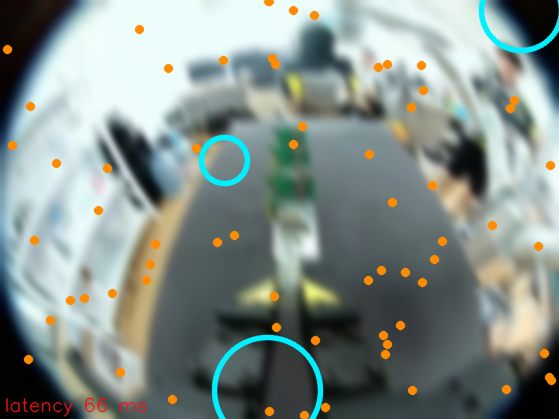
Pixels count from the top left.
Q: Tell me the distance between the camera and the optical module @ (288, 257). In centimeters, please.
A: 11.0 centimetres.
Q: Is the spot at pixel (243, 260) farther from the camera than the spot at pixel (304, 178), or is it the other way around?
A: The spot at pixel (243, 260).
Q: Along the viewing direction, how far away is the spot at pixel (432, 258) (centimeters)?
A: 28.5 centimetres.
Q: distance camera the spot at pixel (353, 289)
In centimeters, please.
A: 27.2 centimetres.
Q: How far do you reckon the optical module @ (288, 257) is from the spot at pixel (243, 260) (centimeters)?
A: 23.2 centimetres.
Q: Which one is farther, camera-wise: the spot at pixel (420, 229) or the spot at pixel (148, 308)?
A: The spot at pixel (148, 308).
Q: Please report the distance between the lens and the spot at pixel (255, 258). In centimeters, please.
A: 32.1 centimetres.
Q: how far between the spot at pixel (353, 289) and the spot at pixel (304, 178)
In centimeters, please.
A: 19.7 centimetres.
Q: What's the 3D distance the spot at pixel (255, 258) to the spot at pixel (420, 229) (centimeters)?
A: 35.9 centimetres.
